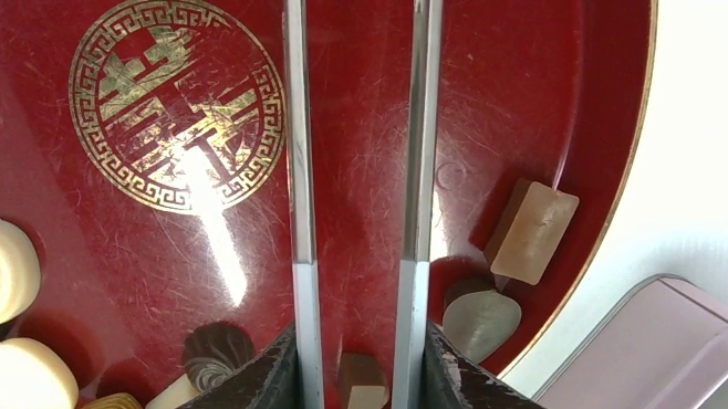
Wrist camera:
> For someone facing the lens head-on, which arm, right or left, could reach the red plate at <58, 66> without crossing their body?
A: right
B: left
A: right
> If the camera were level and pointing due north, would the red plate at <58, 66> be toward the west or east?
A: east
B: west
B: west
